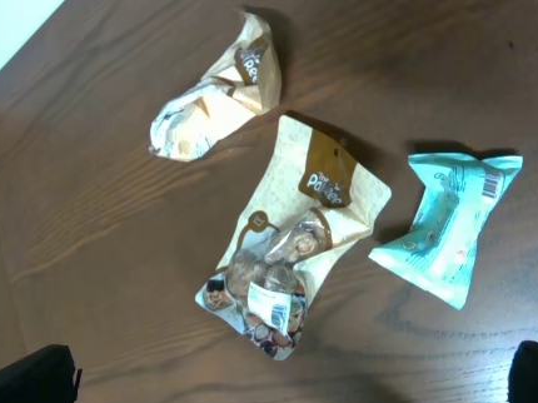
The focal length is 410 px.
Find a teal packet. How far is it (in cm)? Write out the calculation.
Position in the image: (429, 257)
Edge pixels: (414, 283), (468, 155)
Size in pixels = √((468 − 414)² + (283 − 155)²) = 139 px
Physical size ≈ 11.2 cm
Distance = focal length × physical size ÷ size in pixels = 410 × 11.2 ÷ 139 = 33.0 cm
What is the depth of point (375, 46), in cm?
38.0
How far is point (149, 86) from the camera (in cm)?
51.8
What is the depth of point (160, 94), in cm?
50.9
